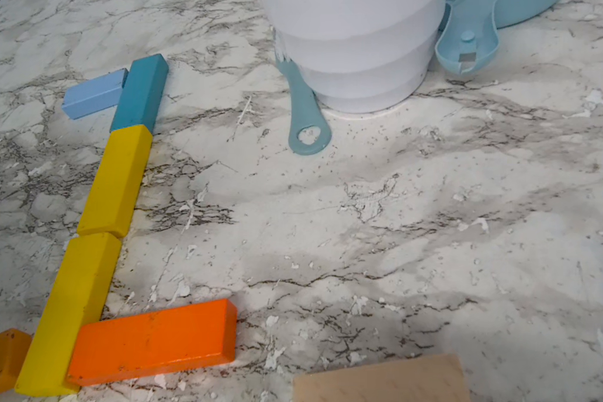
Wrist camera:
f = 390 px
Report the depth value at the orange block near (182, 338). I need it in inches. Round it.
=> About 8 in from the camera.
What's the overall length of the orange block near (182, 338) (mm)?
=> I make the orange block near (182, 338) about 92 mm.
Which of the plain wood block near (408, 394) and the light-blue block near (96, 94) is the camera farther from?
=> The farther one is the light-blue block.
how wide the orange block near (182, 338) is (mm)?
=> I'd estimate 31 mm.
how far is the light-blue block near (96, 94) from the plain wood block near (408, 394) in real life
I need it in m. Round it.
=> They're about 0.35 m apart.
